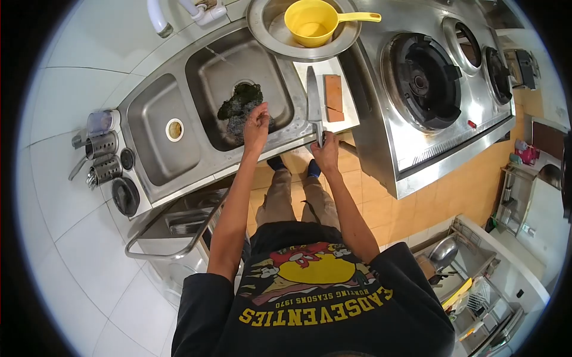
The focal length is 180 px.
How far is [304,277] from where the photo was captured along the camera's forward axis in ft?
0.892

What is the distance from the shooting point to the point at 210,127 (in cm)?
59.8

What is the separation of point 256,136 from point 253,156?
5.1 cm

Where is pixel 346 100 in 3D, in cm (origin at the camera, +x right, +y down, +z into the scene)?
(16.4, -25.5, 55.0)

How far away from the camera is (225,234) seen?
33.3 centimetres

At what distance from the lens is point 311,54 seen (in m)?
0.396

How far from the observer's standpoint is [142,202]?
0.608 metres

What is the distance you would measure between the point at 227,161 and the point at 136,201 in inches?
19.78

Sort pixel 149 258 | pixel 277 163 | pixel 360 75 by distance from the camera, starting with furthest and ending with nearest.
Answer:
pixel 277 163, pixel 149 258, pixel 360 75

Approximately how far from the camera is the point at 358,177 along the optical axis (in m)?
1.366

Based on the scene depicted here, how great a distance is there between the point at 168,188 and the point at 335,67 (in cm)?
77.5

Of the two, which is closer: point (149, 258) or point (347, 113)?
point (347, 113)

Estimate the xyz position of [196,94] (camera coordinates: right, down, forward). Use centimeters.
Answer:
(-36.9, -31.1, 55.2)

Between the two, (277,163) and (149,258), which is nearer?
(149,258)

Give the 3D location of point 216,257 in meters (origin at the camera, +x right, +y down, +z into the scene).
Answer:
(-0.156, 0.155, 0.310)

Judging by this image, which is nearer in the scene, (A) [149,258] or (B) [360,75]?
(B) [360,75]

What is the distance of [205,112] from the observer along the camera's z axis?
59.5 cm

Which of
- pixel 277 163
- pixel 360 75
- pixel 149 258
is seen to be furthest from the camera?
pixel 277 163

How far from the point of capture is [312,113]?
0.538m

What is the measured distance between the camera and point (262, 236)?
0.534 meters

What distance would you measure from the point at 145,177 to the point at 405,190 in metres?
1.044

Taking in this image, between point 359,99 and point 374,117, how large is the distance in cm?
10.0

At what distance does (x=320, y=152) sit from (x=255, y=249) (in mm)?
341
